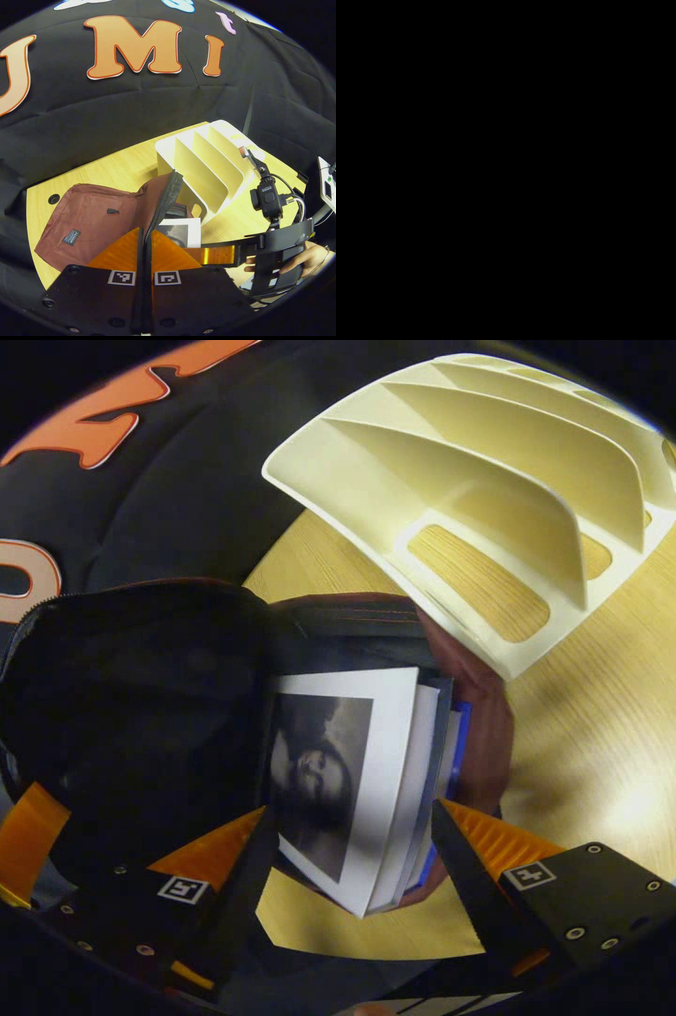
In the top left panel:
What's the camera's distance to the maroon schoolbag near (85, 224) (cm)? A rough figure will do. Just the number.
30
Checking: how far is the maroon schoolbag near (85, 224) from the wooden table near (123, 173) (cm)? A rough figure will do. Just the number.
30
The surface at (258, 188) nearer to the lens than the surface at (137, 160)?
Yes
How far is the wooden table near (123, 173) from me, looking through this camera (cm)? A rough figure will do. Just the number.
56
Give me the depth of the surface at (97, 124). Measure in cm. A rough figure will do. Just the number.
48
